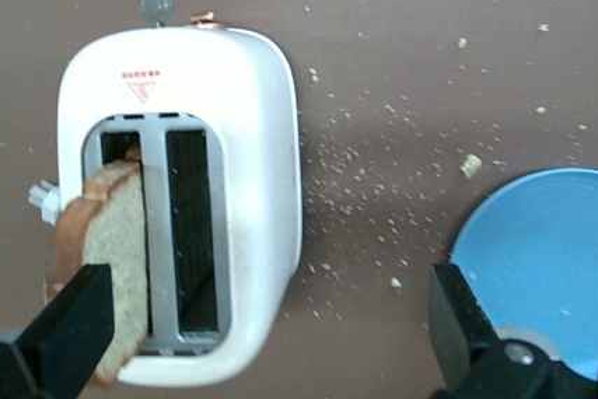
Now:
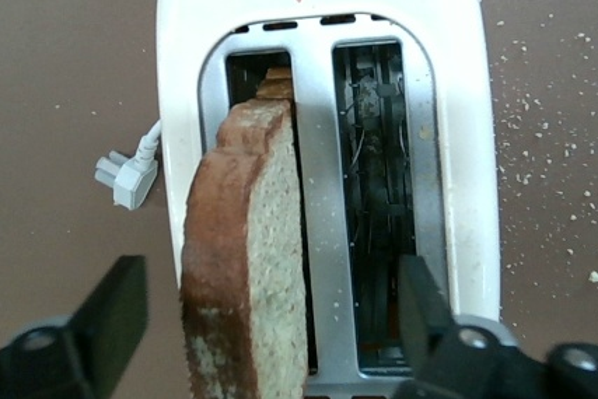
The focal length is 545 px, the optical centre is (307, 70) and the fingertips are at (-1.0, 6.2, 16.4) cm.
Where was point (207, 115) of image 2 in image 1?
[88, 170]
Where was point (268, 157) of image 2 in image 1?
[109, 201]
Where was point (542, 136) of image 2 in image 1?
[360, 179]
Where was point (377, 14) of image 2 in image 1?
[190, 114]
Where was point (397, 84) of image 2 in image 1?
[204, 156]
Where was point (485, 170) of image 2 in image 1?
[255, 209]
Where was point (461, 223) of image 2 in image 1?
[237, 243]
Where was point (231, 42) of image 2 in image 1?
[104, 126]
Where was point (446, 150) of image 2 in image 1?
[230, 198]
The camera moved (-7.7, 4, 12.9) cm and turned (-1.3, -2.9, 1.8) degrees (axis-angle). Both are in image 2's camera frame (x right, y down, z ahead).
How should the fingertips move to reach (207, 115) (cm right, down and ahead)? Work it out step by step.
Same point in image 1: (88, 170)
Lens distortion: small
With the camera's turn undone = (88, 170) rotated by (1.3, 2.9, -1.8) degrees = (123, 162)
Disparity in x = 123 − 207 = -84 px
Pixels from centre = 123 − 307 = -184 px
Depth = (focal length × move right − pixels from centre × move ahead) / disparity = (545 × (-7.7) − (-184) × 12.9) / (-84) = (-4196.5 − (-2373.6)) / (-84) = -1822.9 / (-84) = 21.7 cm
Right of the camera = (x − centre x) × depth / focal length = (207 − 307) × 21.7 / 545 = -4.0 cm
Down from the camera = (y − centre y) × depth / focal length = (115 − 70) × 21.7 / 545 = 1.8 cm
Offset = (right, down, depth) − fingertips = (-4.0, 1.8, 21.7) − (-1.0, 6.2, 16.4) = (-3.0, -4.4, 5.3) cm
Would the fingertips close on that exact spot? no
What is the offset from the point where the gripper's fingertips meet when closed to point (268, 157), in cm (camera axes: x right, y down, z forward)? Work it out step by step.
Same point in image 1: (109, 201)
Lens distortion: small
With the camera's turn undone = (109, 201) rotated by (1.3, 2.9, -1.8) degrees = (145, 192)
Disparity in x = 145 − 268 = -123 px
Pixels from centre = 145 − 307 = -162 px
Depth = (focal length × move right − pixels from centre × move ahead) / disparity = (545 × (-7.7) − (-162) × 12.9) / (-123) = (-4196.5 − (-2089.8)) / (-123) = -2106.7 / (-123) = 17.1 cm
Right of the camera = (x − centre x) × depth / focal length = (268 − 307) × 17.1 / 545 = -1.2 cm
Down from the camera = (y − centre y) × depth / focal length = (157 − 70) × 17.1 / 545 = 2.7 cm
Offset = (right, down, depth) − fingertips = (-1.2, 2.7, 17.1) − (-1.0, 6.2, 16.4) = (-0.2, -3.5, 0.7) cm
Would the fingertips close on that exact spot? no
